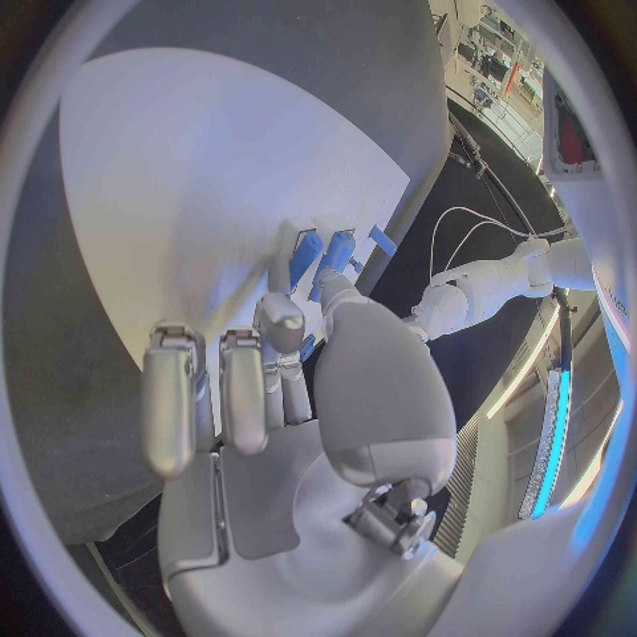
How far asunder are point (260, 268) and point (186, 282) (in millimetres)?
53

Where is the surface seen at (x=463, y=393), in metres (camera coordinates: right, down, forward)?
(0.948, 0.378, 0.835)

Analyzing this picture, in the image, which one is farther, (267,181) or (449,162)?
(449,162)

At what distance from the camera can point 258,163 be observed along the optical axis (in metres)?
0.073

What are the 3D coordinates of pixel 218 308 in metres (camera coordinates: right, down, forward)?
(-0.064, -0.005, 0.112)

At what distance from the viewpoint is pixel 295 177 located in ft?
0.311

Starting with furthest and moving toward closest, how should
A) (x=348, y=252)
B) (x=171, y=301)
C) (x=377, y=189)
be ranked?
(x=377, y=189), (x=348, y=252), (x=171, y=301)

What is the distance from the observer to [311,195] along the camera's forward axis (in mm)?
115

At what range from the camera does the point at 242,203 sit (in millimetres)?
81

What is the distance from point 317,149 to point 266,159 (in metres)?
0.038

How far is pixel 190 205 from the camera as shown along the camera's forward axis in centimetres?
6.1

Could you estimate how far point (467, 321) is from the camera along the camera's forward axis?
301 mm

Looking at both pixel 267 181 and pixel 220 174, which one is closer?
pixel 220 174

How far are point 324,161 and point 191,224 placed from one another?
89 mm

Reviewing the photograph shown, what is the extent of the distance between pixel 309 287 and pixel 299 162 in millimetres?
97

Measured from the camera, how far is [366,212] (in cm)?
20.0

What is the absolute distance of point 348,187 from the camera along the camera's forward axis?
14.1 cm

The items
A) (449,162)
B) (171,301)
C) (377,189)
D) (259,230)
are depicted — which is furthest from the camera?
(449,162)

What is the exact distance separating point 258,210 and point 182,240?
0.141 ft

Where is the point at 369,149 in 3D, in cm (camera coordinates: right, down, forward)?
(5.2, -12.1, 12.8)

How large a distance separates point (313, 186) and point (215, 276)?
8.0 cm

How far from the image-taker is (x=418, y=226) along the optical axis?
594 millimetres

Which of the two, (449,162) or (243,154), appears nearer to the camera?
(243,154)
